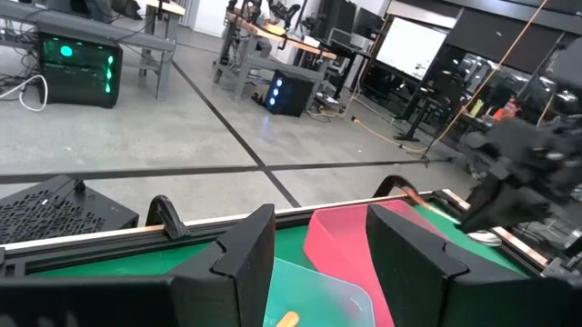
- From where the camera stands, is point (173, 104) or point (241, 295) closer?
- Point (241, 295).
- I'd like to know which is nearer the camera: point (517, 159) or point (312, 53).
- Point (517, 159), by the look of it.
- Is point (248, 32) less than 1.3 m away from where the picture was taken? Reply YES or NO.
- NO
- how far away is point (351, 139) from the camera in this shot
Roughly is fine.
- 3.5 m or so.
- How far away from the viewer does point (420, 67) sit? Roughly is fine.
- Its depth is about 4.8 m.
